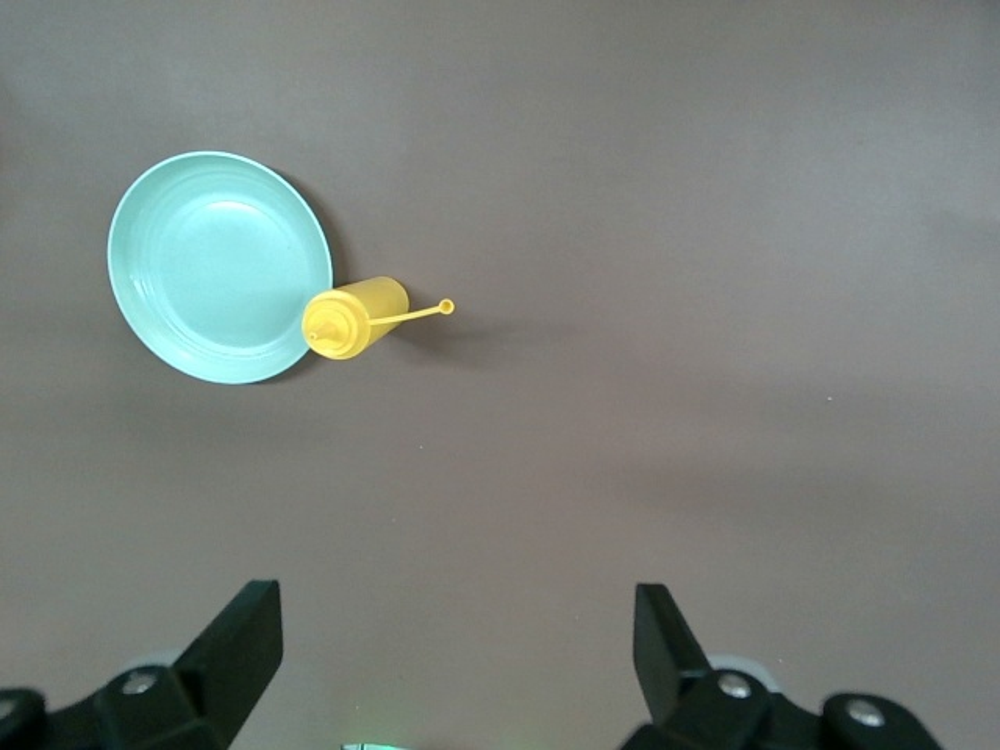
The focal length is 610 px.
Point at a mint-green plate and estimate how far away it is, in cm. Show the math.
Pixel: (216, 246)
Edges: (177, 368), (257, 163)
Span in the image = √((257 − 177)² + (368 − 163)²) = 220 px
Actual span ≈ 19.8 cm
Distance from the camera = focal length × actual span ÷ span in the image = 610 × 19.8 ÷ 220 = 54.9 cm
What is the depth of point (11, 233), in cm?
54.6
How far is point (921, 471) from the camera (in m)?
0.56
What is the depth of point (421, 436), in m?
0.57
